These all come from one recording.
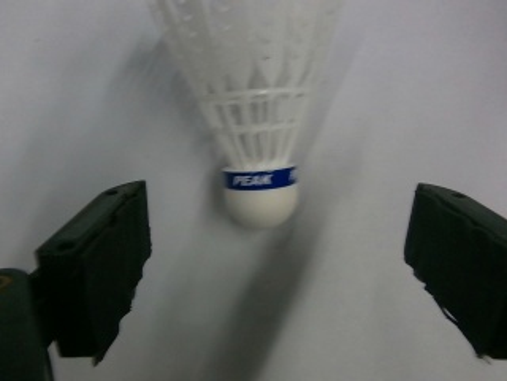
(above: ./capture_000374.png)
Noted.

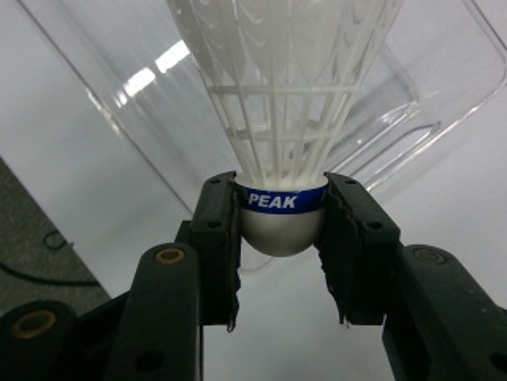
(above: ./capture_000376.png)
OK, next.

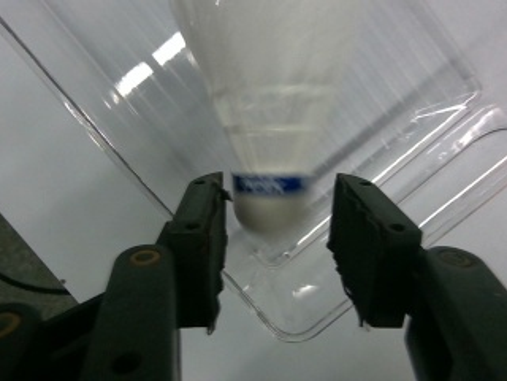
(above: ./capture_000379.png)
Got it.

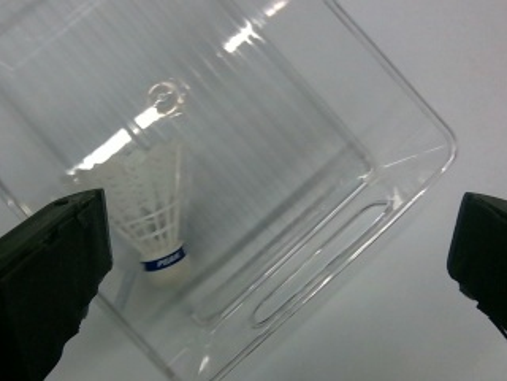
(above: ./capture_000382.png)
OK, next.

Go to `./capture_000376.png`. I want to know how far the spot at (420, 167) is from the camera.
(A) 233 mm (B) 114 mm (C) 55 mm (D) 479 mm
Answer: (A) 233 mm
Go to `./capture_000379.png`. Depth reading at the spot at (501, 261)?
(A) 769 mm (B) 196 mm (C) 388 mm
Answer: (B) 196 mm
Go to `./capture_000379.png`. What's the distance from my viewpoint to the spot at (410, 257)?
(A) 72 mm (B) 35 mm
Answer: (A) 72 mm
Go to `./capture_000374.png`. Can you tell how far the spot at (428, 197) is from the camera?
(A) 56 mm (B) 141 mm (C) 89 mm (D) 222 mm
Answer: (C) 89 mm
